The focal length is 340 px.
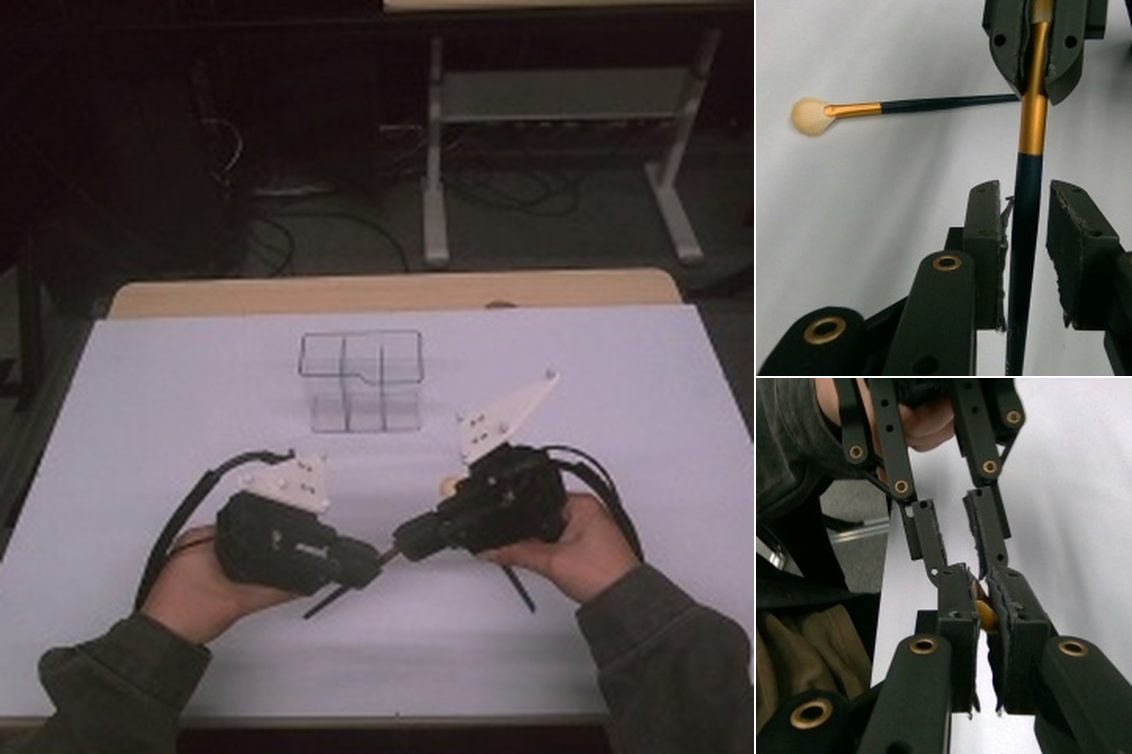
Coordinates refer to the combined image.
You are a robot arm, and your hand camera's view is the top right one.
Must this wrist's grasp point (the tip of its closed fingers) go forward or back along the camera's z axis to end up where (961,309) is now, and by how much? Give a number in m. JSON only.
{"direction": "back", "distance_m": 0.052}

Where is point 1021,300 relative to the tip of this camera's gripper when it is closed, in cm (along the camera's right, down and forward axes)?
(0.0, 3.1, 0.4)

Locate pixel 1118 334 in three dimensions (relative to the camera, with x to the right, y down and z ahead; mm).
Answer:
(37, 32, 68)

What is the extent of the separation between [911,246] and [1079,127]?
0.493 feet

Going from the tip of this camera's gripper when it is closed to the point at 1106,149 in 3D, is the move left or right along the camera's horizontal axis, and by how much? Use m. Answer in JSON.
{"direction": "right", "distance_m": 0.092}

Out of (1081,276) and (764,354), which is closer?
(1081,276)

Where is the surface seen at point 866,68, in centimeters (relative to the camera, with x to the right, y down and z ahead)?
(-5.7, -9.0, 26.6)

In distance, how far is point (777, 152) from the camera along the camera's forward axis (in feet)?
0.745

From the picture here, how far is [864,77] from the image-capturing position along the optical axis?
261 millimetres

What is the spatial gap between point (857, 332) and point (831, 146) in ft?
0.617

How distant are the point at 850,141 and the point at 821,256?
0.077m

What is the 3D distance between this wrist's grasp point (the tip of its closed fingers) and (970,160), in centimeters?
12.0

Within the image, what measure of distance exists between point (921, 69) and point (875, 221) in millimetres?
129

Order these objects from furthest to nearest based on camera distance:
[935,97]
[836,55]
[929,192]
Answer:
[836,55] → [935,97] → [929,192]

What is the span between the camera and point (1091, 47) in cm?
28.9

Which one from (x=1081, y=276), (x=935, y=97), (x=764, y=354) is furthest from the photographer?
(x=935, y=97)

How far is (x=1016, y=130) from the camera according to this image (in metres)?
0.241

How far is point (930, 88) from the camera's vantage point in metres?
0.258

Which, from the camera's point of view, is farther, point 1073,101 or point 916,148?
point 1073,101

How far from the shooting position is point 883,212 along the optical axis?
0.208 metres

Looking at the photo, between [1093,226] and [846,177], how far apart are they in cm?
17.2

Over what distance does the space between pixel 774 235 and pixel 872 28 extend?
181 millimetres

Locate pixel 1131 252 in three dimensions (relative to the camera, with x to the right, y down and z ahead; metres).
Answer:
(0.041, 0.014, 0.070)

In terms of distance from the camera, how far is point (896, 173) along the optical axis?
22.2 cm

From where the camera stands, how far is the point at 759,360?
17.1 cm

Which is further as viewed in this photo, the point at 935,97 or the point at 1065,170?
the point at 935,97

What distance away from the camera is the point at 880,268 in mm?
192
